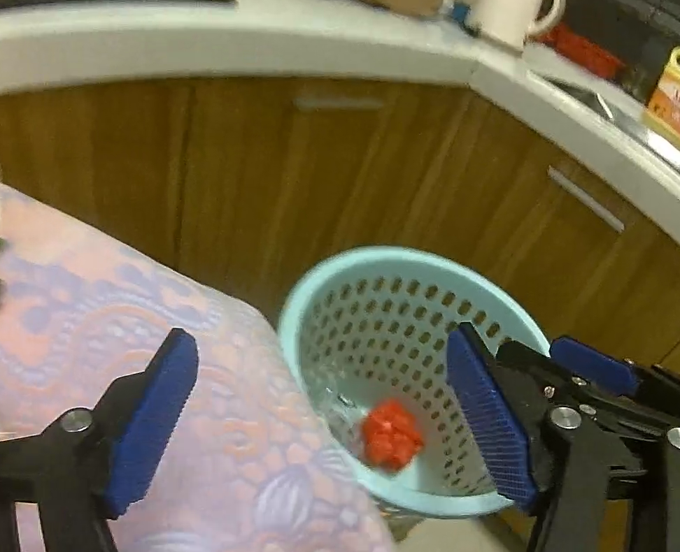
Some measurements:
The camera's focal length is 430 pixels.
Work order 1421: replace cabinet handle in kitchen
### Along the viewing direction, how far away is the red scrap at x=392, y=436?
roughly 513mm

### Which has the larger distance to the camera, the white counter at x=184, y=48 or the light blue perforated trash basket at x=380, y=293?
the light blue perforated trash basket

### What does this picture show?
A gripper's jaws are near a patterned, pastel-covered surface and a perforated basket with a crumpled red item inside, in front of wooden cabinets with a pale countertop.

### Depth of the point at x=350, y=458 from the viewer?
roughly 257mm

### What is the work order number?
1421

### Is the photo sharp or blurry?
The photo is rather soft and blurry, especially in the background.

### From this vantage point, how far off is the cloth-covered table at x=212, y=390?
roughly 212mm

